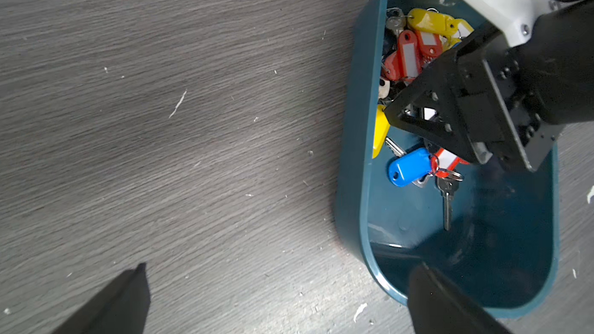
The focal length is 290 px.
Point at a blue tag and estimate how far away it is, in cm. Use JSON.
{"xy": [409, 167], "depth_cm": 25.1}
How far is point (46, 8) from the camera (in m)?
0.208
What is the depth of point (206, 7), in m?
0.238
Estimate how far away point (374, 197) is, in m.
0.247
